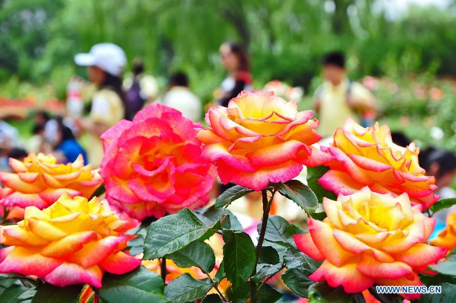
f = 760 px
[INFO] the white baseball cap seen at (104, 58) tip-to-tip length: 0.25 m
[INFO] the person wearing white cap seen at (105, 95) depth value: 3.70 m
